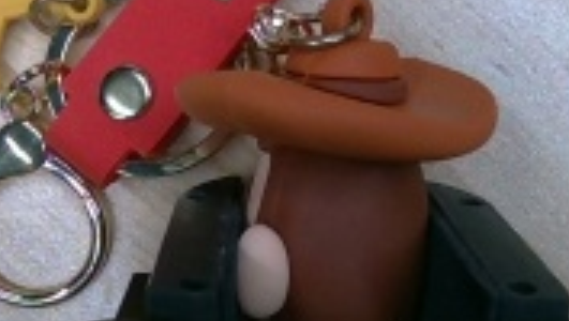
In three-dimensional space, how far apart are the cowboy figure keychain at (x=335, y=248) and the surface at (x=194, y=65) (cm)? Close to 4 cm.
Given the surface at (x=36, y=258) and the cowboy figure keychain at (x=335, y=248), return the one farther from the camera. It's the surface at (x=36, y=258).
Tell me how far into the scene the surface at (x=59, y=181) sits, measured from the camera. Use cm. Maybe 11 cm.
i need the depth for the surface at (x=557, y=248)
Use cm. Maybe 11 cm.
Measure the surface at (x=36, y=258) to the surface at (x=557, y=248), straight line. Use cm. Approximately 8 cm.
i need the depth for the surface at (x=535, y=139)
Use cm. I'd estimate 11 cm.
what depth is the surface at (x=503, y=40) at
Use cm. 11 cm from the camera.
